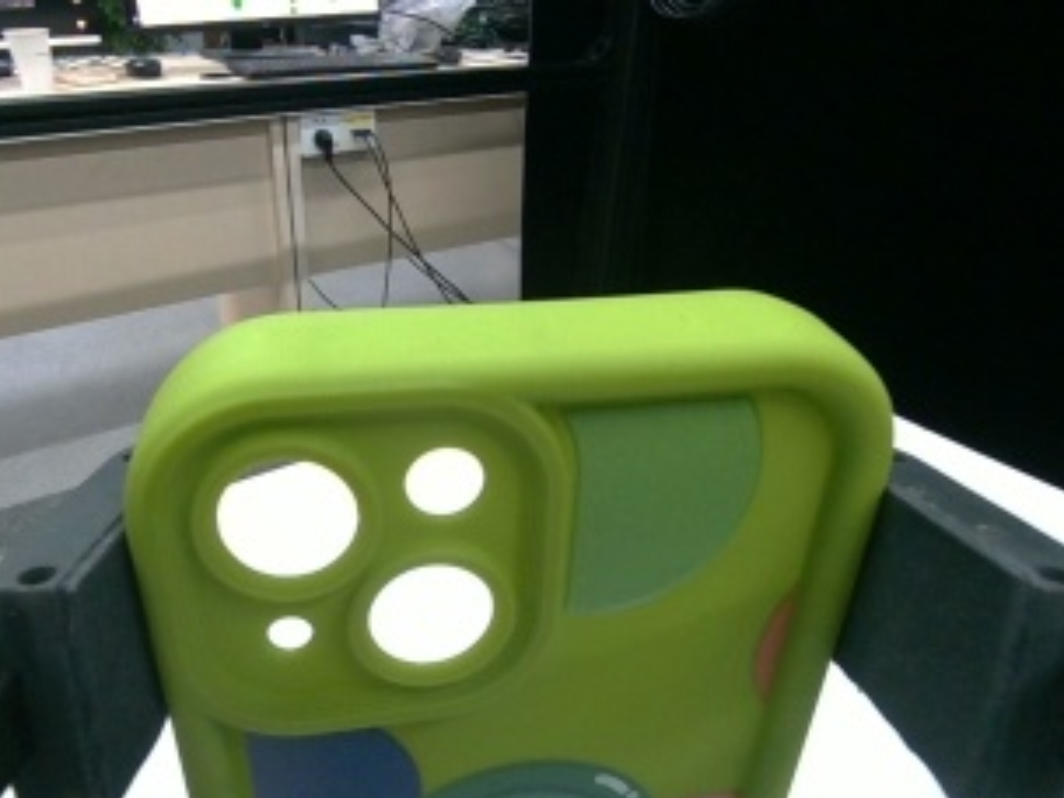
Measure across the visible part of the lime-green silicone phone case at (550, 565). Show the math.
Real size ≈ 7.6 cm
Endpoints: (138, 565), (855, 565)
Apparent size = 855 - 138 = 717 px
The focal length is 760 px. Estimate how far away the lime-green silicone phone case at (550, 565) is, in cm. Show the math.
Distance from the camera = focal length * real size / apparent size = 760 * 7.6 / 717 = 8.1 cm
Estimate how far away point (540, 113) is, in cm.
130.4
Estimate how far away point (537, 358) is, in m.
0.071
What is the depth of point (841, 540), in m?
0.082
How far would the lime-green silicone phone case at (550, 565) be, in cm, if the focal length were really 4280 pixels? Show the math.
Distance from the camera = focal length * real size / apparent size = 4280 * 7.6 / 717 = 45.4 cm
